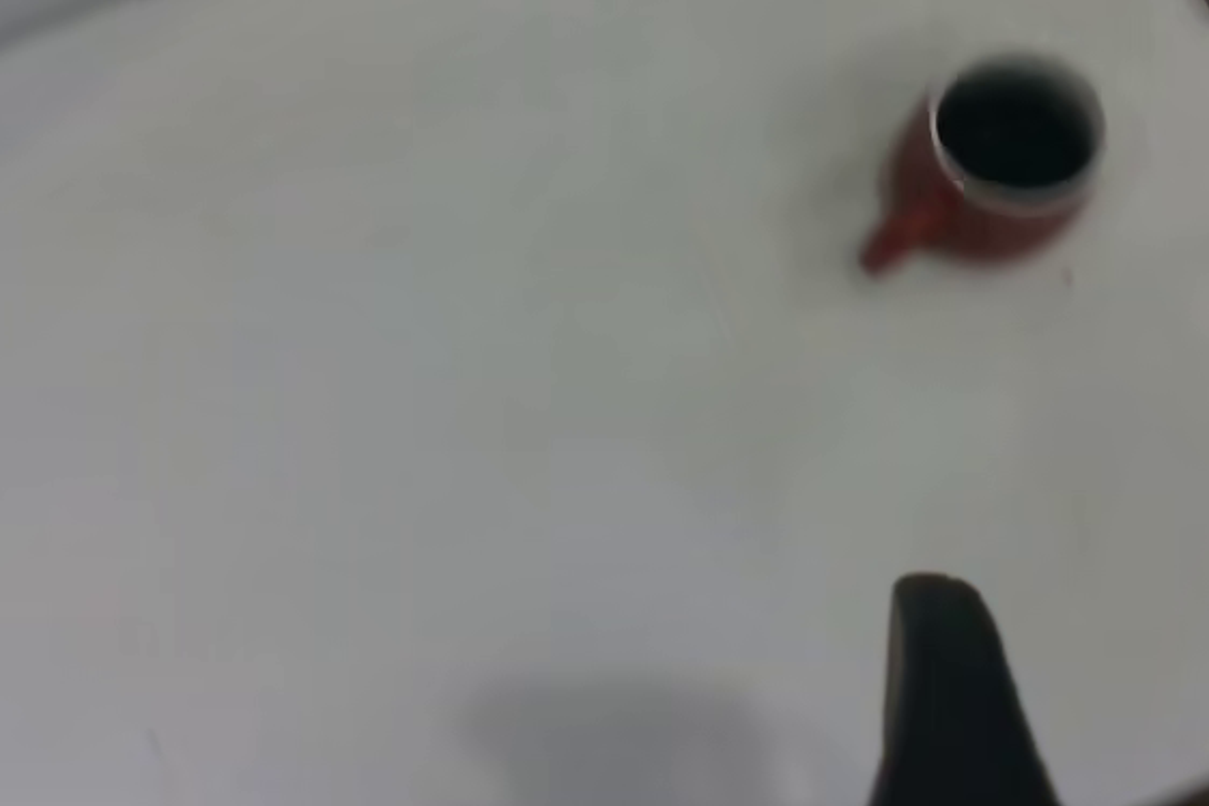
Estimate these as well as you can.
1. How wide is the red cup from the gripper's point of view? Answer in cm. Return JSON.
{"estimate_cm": 8.8}
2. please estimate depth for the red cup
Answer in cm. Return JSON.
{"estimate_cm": 61.8}
